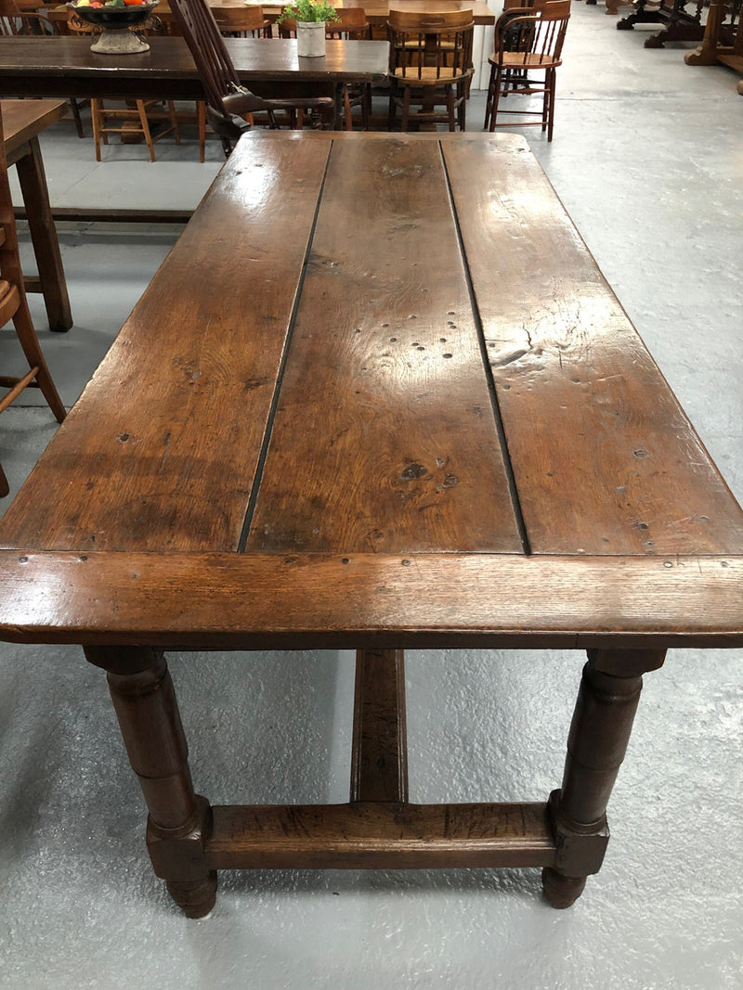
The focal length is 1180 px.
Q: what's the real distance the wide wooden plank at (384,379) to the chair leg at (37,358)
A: 5 ft
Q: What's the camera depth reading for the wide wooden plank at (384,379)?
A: 7 ft
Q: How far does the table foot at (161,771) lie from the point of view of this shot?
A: 6 ft
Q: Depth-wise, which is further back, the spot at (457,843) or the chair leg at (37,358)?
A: the chair leg at (37,358)
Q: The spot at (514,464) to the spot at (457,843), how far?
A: 2 ft
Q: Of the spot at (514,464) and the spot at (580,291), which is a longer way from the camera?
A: the spot at (580,291)
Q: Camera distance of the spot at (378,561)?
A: 6 ft
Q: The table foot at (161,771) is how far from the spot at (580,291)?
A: 4 ft
